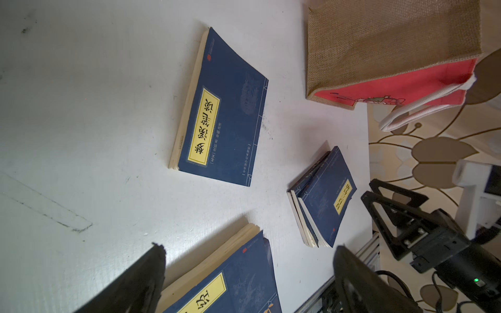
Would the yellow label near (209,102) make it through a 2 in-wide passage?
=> Yep
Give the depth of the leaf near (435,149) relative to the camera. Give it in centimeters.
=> Maybe 54.5 cm.
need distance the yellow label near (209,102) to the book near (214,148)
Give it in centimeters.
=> About 5.9 cm, straight-line.
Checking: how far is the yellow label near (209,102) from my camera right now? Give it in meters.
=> The camera is 0.239 m from the yellow label near (209,102).
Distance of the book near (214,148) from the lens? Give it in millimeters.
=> I'd estimate 246 mm.
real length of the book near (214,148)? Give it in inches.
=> Around 7.2 in, longest side.
